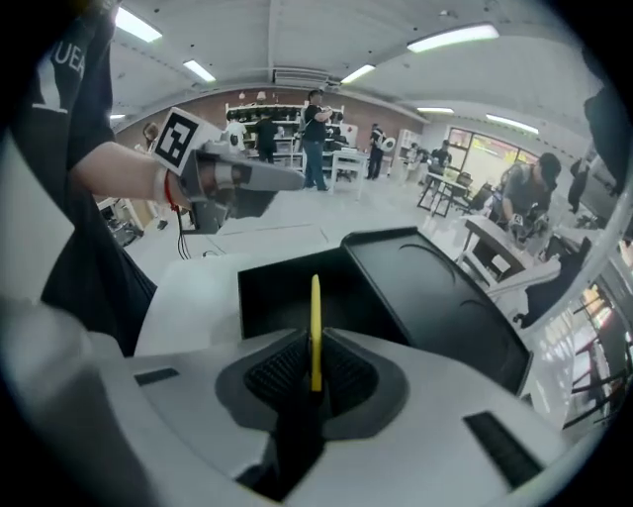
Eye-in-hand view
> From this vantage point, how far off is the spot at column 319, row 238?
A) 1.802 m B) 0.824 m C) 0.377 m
A
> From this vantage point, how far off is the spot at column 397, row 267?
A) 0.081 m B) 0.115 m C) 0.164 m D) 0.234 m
C
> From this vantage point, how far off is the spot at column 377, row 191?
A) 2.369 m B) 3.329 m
B
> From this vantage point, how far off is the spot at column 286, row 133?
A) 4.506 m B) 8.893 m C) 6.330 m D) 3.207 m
D
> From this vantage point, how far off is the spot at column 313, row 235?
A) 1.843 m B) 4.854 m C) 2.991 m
A
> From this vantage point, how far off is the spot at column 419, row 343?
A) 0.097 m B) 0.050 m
A
